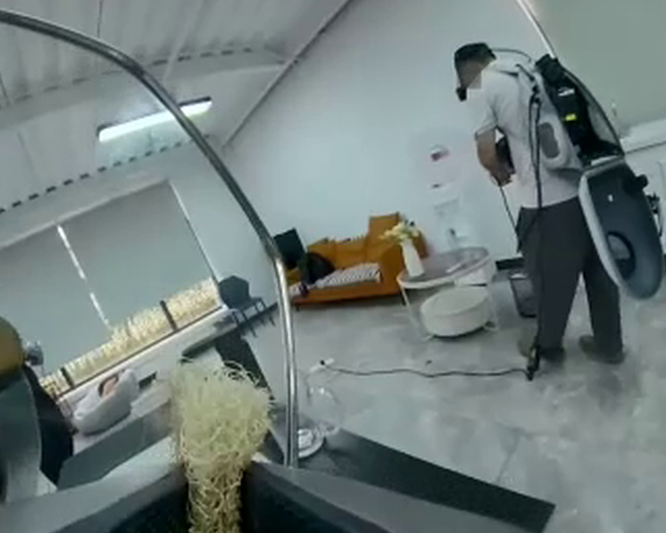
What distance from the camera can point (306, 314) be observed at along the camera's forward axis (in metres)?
3.817

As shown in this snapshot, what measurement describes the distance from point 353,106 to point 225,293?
2.651 m

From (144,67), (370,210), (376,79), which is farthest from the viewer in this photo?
(370,210)

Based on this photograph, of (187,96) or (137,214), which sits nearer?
(187,96)

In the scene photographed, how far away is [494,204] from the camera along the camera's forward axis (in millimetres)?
2580

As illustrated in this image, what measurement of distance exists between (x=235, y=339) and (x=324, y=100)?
11.194 ft

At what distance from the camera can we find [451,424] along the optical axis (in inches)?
52.60

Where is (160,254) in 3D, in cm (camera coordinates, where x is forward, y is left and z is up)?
(396.2, 236.9, 23.3)

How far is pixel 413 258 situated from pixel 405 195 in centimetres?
131.2

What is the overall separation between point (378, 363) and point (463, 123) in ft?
6.616

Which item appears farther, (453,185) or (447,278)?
(453,185)

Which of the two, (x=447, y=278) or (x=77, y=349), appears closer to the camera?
(x=447, y=278)

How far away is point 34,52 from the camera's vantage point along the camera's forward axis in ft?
4.146

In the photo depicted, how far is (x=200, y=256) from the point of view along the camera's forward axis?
4344 millimetres

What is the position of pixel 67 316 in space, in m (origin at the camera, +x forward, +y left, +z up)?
(3.036, 3.362, -0.564)

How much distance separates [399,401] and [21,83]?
3214 millimetres

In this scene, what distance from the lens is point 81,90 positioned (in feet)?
5.936

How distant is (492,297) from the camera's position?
238.4 centimetres

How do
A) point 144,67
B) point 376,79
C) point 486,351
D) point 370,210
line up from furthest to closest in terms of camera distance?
point 370,210, point 376,79, point 144,67, point 486,351

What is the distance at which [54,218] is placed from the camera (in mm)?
2958

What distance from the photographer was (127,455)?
0.481 meters

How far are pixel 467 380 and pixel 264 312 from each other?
3.082 m

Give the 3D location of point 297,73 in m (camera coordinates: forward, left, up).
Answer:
(3.332, 0.274, 2.147)
